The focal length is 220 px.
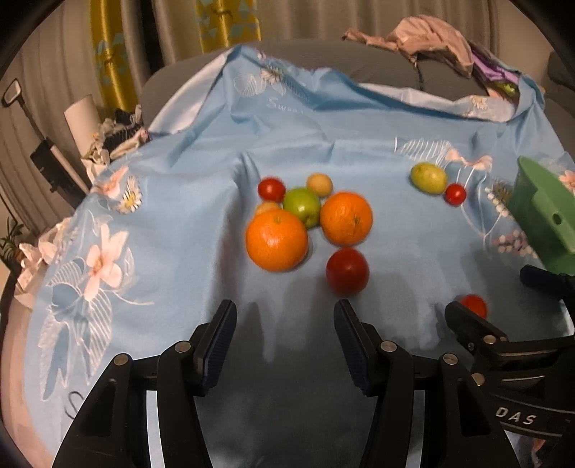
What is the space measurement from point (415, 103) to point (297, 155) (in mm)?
423

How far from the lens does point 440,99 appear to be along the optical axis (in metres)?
0.36

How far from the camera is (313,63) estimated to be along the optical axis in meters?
0.37

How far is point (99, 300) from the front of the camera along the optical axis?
150 millimetres

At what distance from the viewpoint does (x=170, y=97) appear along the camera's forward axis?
408mm

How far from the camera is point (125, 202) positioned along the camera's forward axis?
0.25 m

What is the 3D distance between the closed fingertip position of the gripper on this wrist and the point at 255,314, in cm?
2.5

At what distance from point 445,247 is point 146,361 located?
226 mm

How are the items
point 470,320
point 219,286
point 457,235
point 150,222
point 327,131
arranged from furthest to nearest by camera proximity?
point 327,131
point 150,222
point 457,235
point 219,286
point 470,320

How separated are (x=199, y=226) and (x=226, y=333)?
0.12 metres

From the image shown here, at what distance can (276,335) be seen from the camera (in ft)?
0.43

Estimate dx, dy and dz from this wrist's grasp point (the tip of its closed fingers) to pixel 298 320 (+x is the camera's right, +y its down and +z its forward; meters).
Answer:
(0.008, 0.012, 0.006)

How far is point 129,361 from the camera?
0.06 m

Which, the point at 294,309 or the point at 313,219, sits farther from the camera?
the point at 313,219

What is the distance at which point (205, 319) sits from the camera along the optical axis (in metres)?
0.11

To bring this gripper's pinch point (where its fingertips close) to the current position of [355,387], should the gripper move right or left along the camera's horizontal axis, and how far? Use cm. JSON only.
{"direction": "right", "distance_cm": 4.0}

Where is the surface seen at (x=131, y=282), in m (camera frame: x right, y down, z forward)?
(-0.140, 0.032, 0.164)

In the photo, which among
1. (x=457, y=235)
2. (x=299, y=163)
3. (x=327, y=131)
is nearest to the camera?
(x=457, y=235)

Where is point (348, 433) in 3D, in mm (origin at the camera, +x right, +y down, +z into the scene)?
(34, 102, 86)

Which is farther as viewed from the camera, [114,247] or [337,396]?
[114,247]

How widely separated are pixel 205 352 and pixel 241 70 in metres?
0.54

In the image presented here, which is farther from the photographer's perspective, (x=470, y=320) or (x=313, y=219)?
(x=313, y=219)

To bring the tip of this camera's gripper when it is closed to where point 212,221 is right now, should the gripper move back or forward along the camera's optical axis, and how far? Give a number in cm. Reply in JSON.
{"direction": "forward", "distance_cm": 4.2}

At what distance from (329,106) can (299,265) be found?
0.43m

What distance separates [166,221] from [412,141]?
0.31 m

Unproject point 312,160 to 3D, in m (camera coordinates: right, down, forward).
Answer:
(0.031, -0.101, 0.243)

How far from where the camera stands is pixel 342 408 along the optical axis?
0.10 m
